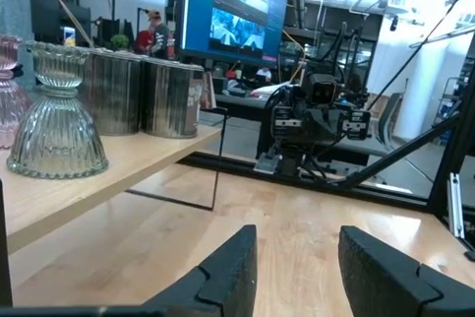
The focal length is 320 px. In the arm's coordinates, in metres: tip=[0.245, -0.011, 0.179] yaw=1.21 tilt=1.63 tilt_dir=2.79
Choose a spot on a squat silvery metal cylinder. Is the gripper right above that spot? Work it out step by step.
Squat silvery metal cylinder: at (172, 79)
Spot straight below the gripper: below the image
Offset right in the image ≈ -0.133 m
Offset up in the image ≈ 0.301 m
Image right, in the arm's axes = (cos(yaw), sin(yaw)) = (cos(1.21), sin(1.21)) = (0.353, 0.936)
Image up, in the arm's axes = (-sin(yaw), cos(yaw)) = (-0.936, 0.353)
Move = offset right · image right + offset up · image up = -0.133 · (0.353, 0.936) + 0.301 · (-0.936, 0.353) = (-0.329, -0.018) m
New position = tip + move = (0.245, -0.011) + (-0.329, -0.018) = (-0.084, -0.029) m
Length of the move = √((-0.329)² + (-0.018)²) = 0.329 m
Lined up (within 0.02 m)? 0.329 ≥ 0.02, so no
